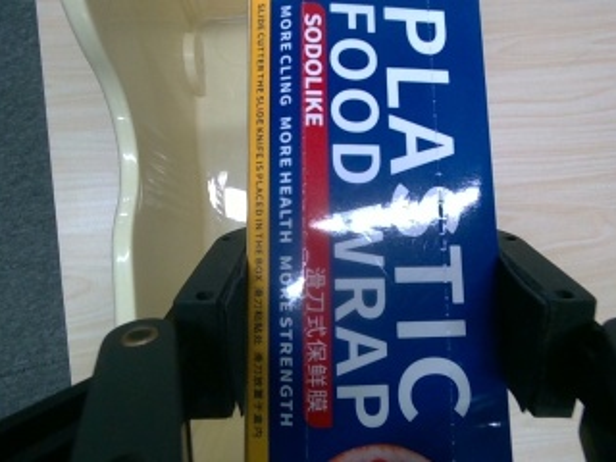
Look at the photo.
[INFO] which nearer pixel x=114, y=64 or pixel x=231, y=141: Pixel x=114, y=64
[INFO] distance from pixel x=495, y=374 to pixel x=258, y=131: 0.071 m
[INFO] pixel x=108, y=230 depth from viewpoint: 0.355 m
